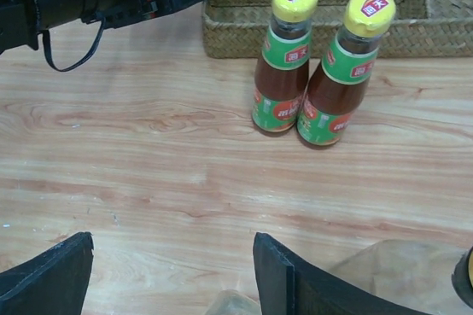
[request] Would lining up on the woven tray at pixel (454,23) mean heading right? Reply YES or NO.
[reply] YES.
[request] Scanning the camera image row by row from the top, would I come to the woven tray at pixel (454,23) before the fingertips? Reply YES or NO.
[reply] YES.
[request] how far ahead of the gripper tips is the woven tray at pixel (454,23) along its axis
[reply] Close to 12.2 in.
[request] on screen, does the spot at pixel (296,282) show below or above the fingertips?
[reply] The spot at pixel (296,282) appears below the fingertips in the image.
